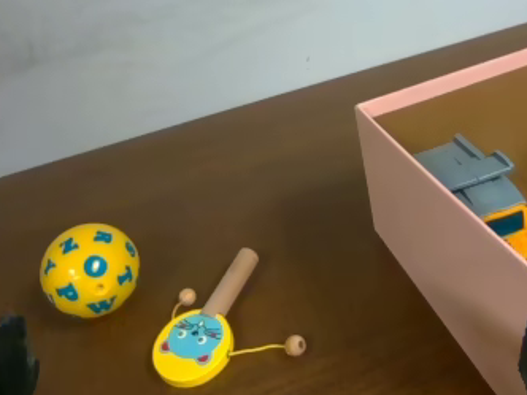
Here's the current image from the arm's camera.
how far the wooden handle at (234,281) from gripper fingers
In millimeters, please. Just the number.
258
How far apart are the fingertips and the one-eyed yellow ball at (92,257)? In millimeters, please. Just the number.
267
